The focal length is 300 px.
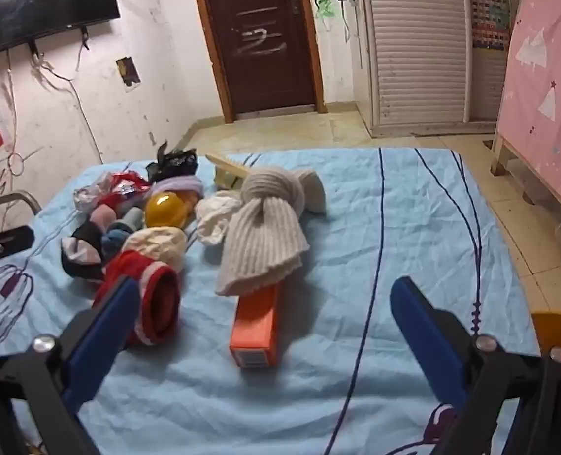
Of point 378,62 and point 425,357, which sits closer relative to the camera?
point 425,357

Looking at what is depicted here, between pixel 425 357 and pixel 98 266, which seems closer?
pixel 425 357

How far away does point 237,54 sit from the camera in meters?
2.238

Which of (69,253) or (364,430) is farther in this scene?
(69,253)

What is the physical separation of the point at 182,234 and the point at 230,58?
248.7 centimetres

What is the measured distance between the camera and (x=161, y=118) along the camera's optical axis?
6.536 ft

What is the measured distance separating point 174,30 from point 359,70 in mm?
1566

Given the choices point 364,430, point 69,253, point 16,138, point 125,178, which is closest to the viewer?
point 364,430

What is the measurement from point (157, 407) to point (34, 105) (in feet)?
4.316

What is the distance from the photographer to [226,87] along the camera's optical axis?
2.401 metres

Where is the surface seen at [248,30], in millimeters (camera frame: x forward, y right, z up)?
(2101, -245, 1613)

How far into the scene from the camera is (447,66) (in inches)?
62.33

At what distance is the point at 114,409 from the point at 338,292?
17.4cm

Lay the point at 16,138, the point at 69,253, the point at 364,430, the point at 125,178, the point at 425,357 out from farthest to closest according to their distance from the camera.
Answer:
the point at 16,138, the point at 125,178, the point at 69,253, the point at 364,430, the point at 425,357

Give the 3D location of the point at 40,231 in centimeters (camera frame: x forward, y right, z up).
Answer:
(32.2, -32.8, -1.5)

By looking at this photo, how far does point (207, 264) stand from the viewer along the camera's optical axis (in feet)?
0.821

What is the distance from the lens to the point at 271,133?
228.1cm

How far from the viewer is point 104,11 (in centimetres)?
111.4

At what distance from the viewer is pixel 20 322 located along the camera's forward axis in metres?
0.203

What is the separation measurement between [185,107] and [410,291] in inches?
105.83

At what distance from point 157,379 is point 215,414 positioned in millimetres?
47

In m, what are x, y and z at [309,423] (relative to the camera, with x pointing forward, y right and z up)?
(0.141, 0.017, -0.108)

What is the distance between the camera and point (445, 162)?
0.310 meters
